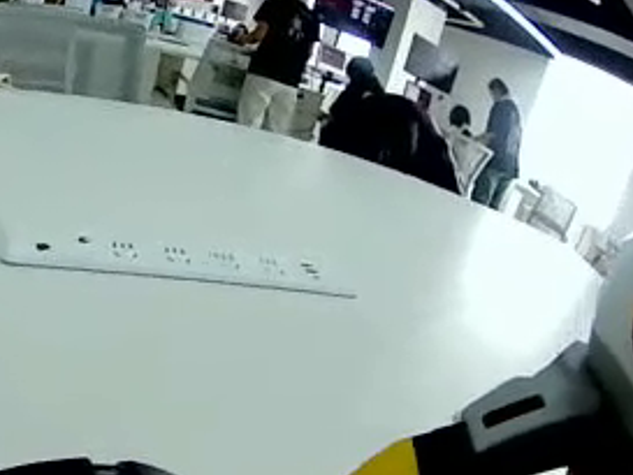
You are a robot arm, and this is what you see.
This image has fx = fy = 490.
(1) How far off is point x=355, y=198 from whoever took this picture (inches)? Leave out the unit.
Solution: 30.1
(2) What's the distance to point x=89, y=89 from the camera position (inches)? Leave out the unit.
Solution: 33.8
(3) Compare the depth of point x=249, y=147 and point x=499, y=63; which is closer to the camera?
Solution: point x=249, y=147
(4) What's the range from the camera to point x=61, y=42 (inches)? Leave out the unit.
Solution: 32.2
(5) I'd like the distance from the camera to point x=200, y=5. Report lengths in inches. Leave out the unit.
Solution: 217.3
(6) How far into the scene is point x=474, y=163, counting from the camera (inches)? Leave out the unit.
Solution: 139.1
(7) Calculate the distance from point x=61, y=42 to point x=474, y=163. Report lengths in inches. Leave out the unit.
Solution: 125.8
